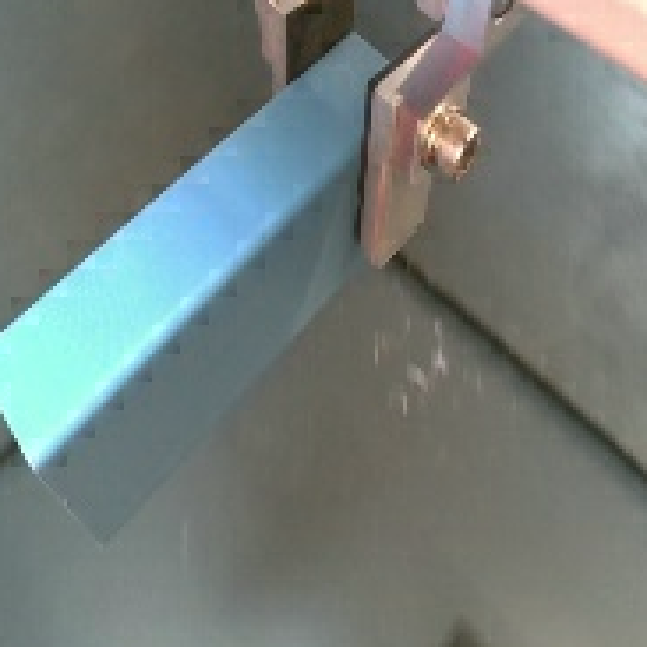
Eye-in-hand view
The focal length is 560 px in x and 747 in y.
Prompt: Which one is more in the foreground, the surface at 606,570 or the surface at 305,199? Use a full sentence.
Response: For the surface at 606,570 versus the surface at 305,199, closer to the camera is the surface at 305,199.

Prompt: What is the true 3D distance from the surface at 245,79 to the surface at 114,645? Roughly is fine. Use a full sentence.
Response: distance from the surface at 245,79 to the surface at 114,645 is roughly 25 cm

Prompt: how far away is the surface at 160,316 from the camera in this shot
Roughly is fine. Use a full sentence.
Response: The distance between the lens and the surface at 160,316 is 12 cm.

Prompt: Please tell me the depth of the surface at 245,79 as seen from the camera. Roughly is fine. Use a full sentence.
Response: The photo places the surface at 245,79 at a depth of 34 cm.

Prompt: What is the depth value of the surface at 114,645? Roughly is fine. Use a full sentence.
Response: The depth of the surface at 114,645 is 25 cm.

